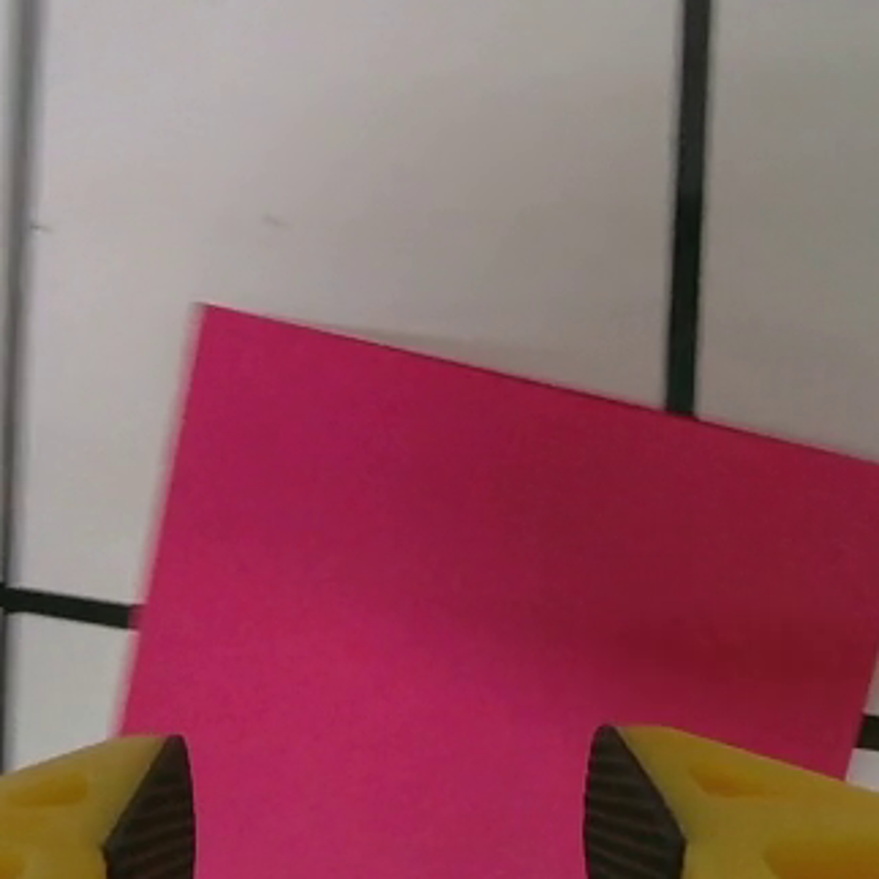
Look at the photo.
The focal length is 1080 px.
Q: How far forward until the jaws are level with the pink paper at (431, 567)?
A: 4.6 centimetres in the pointing direction.
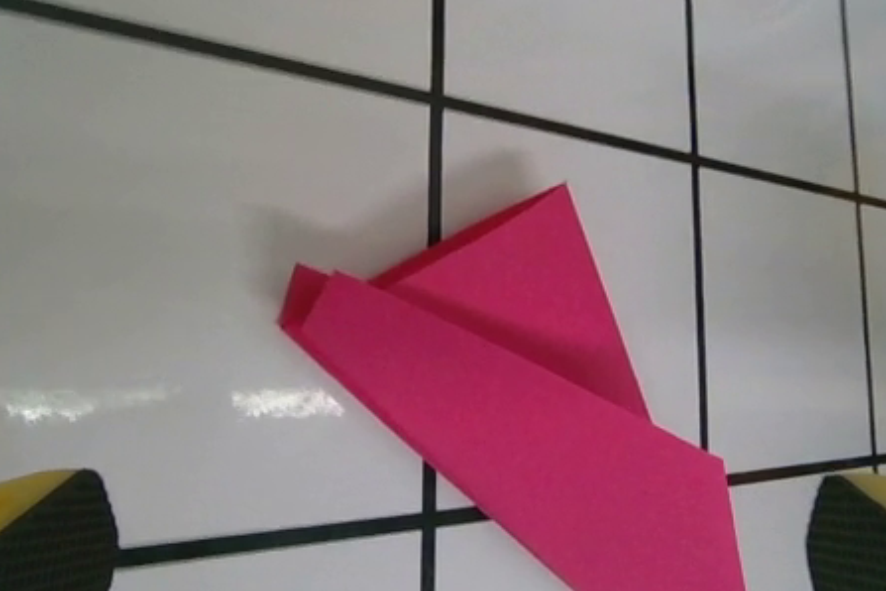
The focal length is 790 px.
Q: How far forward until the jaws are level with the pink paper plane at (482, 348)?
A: 7.8 centimetres in the pointing direction.
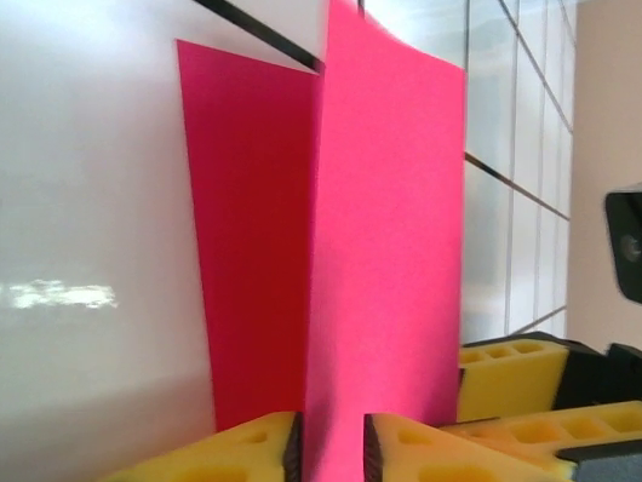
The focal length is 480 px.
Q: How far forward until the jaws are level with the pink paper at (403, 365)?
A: 3.1 centimetres in the pointing direction.
